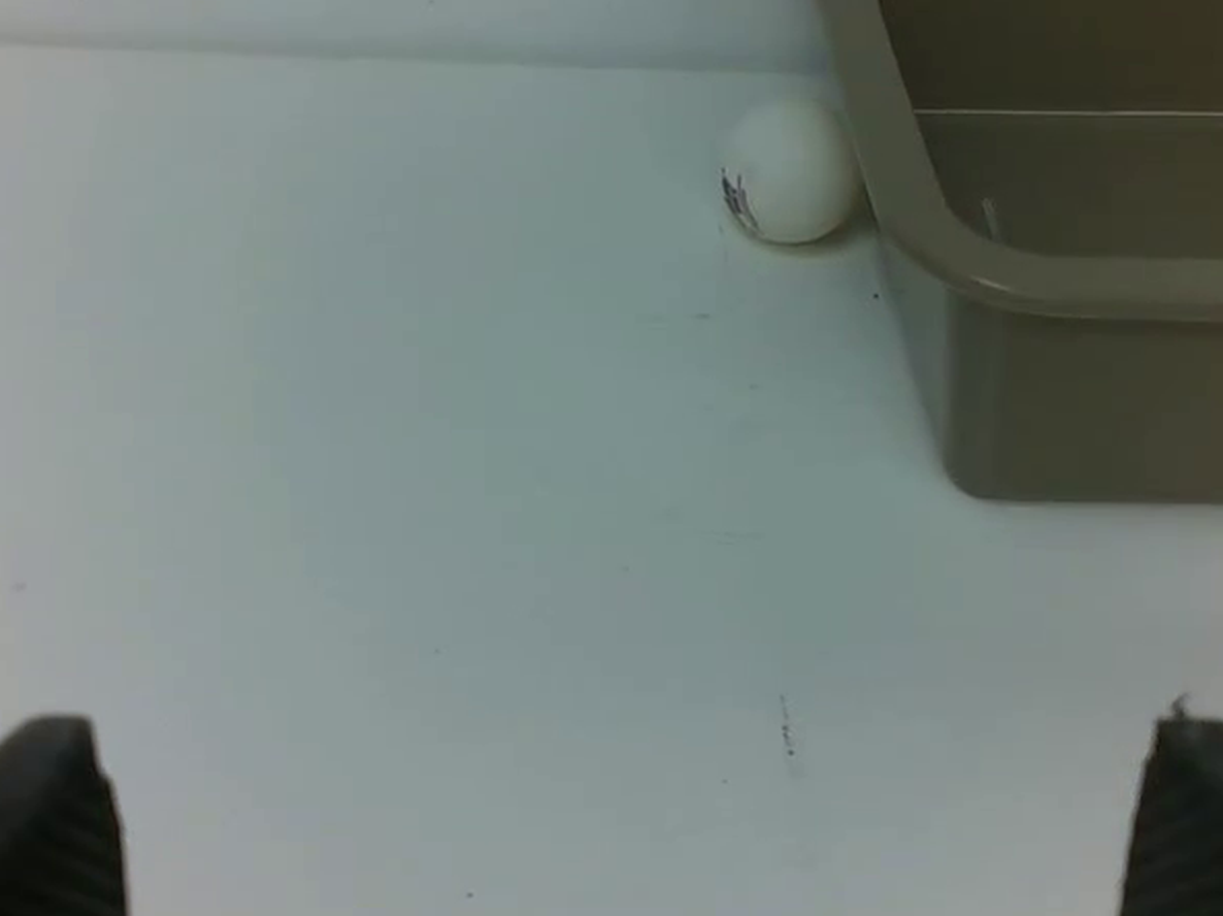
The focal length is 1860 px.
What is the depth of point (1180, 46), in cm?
57.1
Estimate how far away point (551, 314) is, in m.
0.497
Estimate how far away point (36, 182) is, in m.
0.525
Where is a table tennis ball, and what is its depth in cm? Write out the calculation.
Location: (790, 170)
Edges: (764, 104), (809, 239)
Size in the image = sqrt((809 - 764)**2 + (239 - 104)**2) = 142 px
Physical size ~ 3.9 cm
Depth = focal length * physical size / size in the image = 1860 * 3.9 / 142 = 51.1 cm
